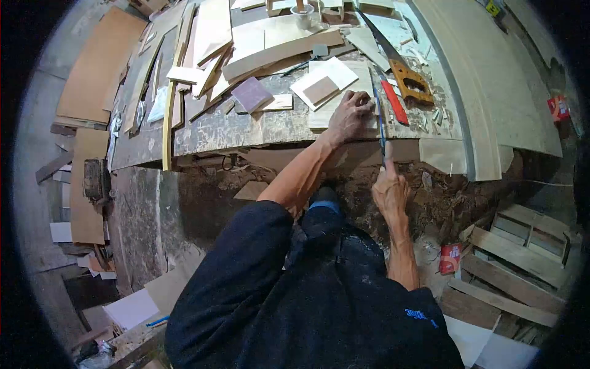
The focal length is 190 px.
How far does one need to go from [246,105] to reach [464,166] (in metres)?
0.676

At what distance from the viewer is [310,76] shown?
0.460 metres

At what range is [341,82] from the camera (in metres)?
0.444

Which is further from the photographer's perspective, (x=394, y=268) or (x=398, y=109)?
(x=398, y=109)

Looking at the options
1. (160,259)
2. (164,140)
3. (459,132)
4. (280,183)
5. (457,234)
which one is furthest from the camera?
(160,259)

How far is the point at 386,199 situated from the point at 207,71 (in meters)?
0.620

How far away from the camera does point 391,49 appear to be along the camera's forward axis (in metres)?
0.444

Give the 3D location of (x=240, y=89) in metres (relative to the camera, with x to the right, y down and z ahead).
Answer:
(-0.179, -0.277, 0.487)

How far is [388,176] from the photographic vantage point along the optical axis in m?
0.361

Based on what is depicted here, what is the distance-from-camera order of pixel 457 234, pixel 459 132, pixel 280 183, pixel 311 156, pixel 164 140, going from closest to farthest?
pixel 280 183, pixel 311 156, pixel 459 132, pixel 164 140, pixel 457 234

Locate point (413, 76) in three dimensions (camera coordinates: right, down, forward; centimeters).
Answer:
(32.6, -31.0, 41.3)

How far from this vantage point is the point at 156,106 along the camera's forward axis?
562 millimetres

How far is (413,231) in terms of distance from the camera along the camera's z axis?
4.056 feet

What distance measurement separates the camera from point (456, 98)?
0.414 m

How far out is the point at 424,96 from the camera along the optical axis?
41.0 centimetres

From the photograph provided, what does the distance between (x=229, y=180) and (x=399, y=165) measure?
4.264 ft

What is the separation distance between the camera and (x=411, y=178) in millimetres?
1203

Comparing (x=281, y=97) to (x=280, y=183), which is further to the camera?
(x=281, y=97)

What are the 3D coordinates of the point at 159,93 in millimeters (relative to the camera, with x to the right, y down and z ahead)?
(-594, -373, 555)

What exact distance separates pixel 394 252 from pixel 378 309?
122 millimetres

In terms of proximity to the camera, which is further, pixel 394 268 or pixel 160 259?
pixel 160 259

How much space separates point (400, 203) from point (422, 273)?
1.375m

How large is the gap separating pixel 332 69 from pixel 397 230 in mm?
435
